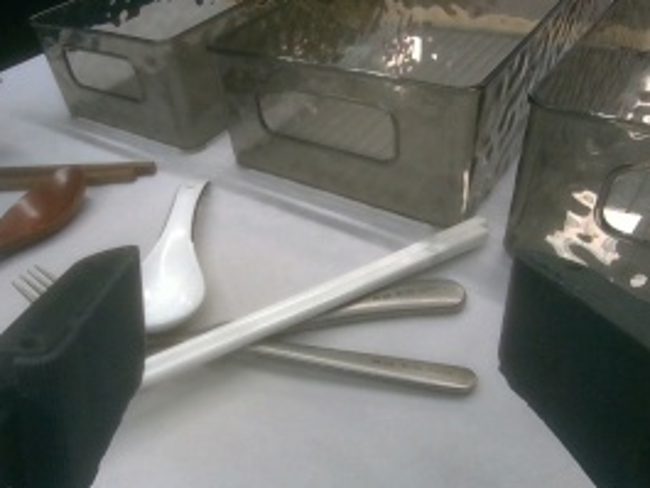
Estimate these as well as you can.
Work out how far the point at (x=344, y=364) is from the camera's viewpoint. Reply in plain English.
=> The range from the camera to the point at (x=344, y=364) is 21.0 cm.
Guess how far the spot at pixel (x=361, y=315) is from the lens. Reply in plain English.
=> The camera depth at the spot at pixel (x=361, y=315) is 23.2 cm.
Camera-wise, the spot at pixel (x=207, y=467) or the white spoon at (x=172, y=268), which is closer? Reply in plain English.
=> Of the spot at pixel (x=207, y=467) and the white spoon at (x=172, y=268), the one in front from the camera's view is the spot at pixel (x=207, y=467).
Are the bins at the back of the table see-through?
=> Yes, the bins are made of tinted see-through material.
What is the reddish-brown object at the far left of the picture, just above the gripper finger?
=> A wooden spoon
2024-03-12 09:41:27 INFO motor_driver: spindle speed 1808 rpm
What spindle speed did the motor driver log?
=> The motor driver logged a spindle speed of 1808 rpm.
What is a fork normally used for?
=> Picking up and eating food
